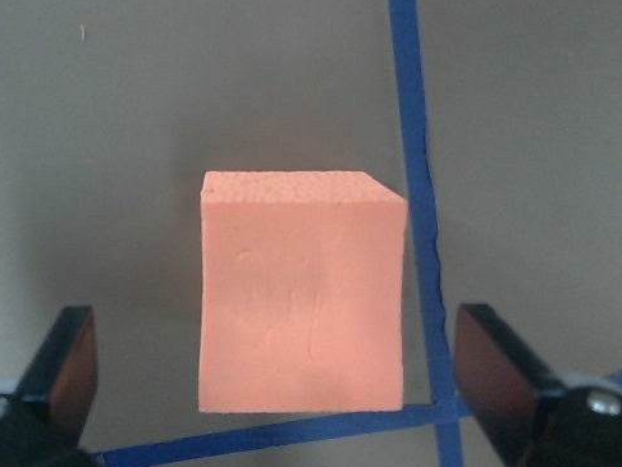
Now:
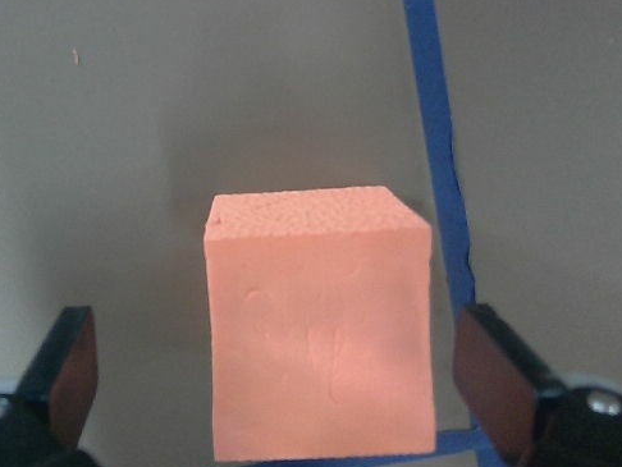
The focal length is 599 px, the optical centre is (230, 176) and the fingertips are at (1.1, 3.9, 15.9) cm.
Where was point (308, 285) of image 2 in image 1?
[294, 250]
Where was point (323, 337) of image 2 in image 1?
[304, 298]
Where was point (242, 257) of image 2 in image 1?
[235, 220]
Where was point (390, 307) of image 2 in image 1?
[367, 274]
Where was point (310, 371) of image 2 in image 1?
[291, 330]
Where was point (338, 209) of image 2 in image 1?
[322, 185]
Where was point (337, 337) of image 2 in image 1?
[317, 299]
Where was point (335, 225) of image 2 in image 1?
[320, 197]
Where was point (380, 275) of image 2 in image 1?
[359, 244]
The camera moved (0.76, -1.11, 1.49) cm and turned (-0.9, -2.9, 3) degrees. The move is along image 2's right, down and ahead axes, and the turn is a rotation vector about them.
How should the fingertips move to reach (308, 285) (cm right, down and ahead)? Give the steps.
Match in image 1: (294, 250)
Lens distortion: small
Without the rotation = (294, 250) rotated by (0.9, 2.9, -3) degrees = (328, 237)
Disparity in y = 237 - 285 = -48 px
Pixels from centre = 237 - 176 = 61 px
Depth = (focal length · move down - pixels from centre · move ahead) / disparity = (599 · (-1.11) - 61 · 1.49) / (-48) = (-664.89 - 90.89) / (-48) = -755.78 / (-48) = 15.7 cm
Right of the camera = (x - centre x) · depth / focal length = (308 - 230) · 15.7 / 599 = 2.0 cm
Down from the camera = (y - centre y) · depth / focal length = (285 - 176) · 15.7 / 599 = 2.9 cm
From the fingertips = (right, down, depth) - fingertips = (2.0, 2.9, 15.7) - (1.1, 3.9, 15.9) = (0.9, -1.0, -0.2) cm
Is that point where the fingertips would close? yes
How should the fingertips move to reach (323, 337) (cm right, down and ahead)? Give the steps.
Match in image 1: (304, 298)
Lens distortion: small
Without the rotation = (304, 298) rotated by (0.9, 2.9, -3) degrees = (341, 284)
Disparity in y = 284 - 337 = -53 px
Pixels from centre = 284 - 176 = 108 px
Depth = (focal length · move down - pixels from centre · move ahead) / disparity = (599 · (-1.11) - 108 · 1.49) / (-53) = (-664.89 - 160.92) / (-53) = -825.81 / (-53) = 15.6 cm
Right of the camera = (x - centre x) · depth / focal length = (323 - 230) · 15.6 / 599 = 2.4 cm
Down from the camera = (y - centre y) · depth / focal length = (337 - 176) · 15.6 / 599 = 4.2 cm
From the fingertips = (right, down, depth) - fingertips = (2.4, 4.2, 15.6) - (1.1, 3.9, 15.9) = (1.3, 0.3, -0.3) cm
Is that point where the fingertips would close? yes
